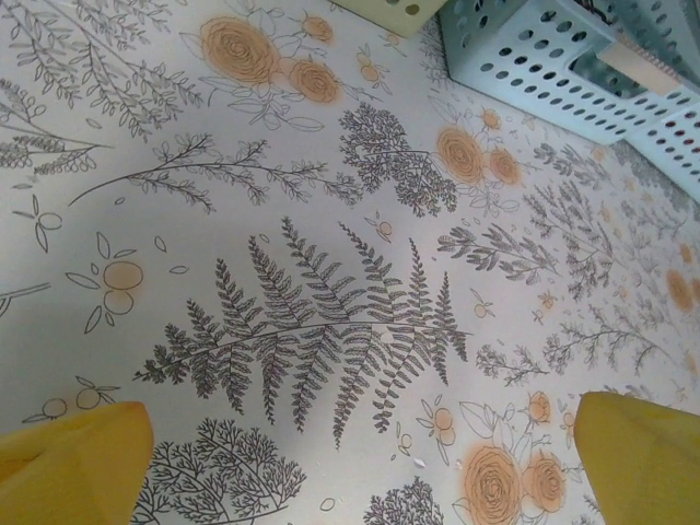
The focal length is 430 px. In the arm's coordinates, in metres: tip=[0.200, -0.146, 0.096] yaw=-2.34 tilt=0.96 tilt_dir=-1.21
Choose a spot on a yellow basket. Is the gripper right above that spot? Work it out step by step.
Yellow basket: at (401, 16)
Spot straight below the gripper: (246, 427)
Offset right in the image ≈ 0.073 m
Offset up in the image ≈ 0.241 m
Image right, in the arm's axes = (cos(yaw), sin(yaw)) = (cos(-2.34), sin(-2.34)) = (-0.696, -0.718)
Image up, in the arm's axes = (-sin(yaw), cos(yaw)) = (0.718, -0.696)
Move = offset right × image right + offset up × image up = 0.073 × (-0.696, -0.718) + 0.241 × (0.718, -0.696) = (0.122, -0.220) m
New position = tip + move = (0.200, -0.146) + (0.122, -0.220) = (0.322, -0.366) m
Length of the move = √(0.122² + (-0.220)²) = 0.252 m
Lined up (within 0.02 m)? 0.252 ≥ 0.02, so no
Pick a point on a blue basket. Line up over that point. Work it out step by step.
Blue basket: at (526, 54)
Spot straight below the gripper: (246, 427)
Offset right in the image ≈ 0.146 m
Offset up in the image ≈ 0.220 m
Image right, in the arm's axes = (cos(yaw), sin(yaw)) = (cos(-2.34), sin(-2.34)) = (-0.696, -0.718)
Image up, in the arm's axes = (-sin(yaw), cos(yaw)) = (0.718, -0.696)
Move = offset right × image right + offset up × image up = 0.146 × (-0.696, -0.718) + 0.220 × (0.718, -0.696) = (0.056, -0.258) m
New position = tip + move = (0.200, -0.146) + (0.056, -0.258) = (0.256, -0.404) m
Length of the move = √(0.056² + (-0.258)²) = 0.264 m
Lined up before moving (within 0.02 m)? 0.264 ≥ 0.02, so no
